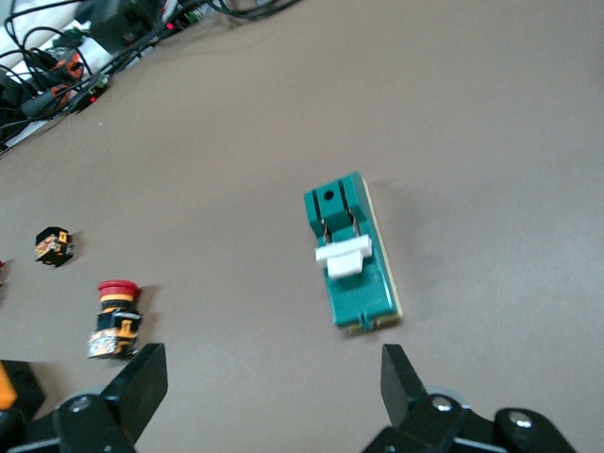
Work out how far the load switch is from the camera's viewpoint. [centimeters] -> 24.3 cm
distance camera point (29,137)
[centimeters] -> 70.8 cm
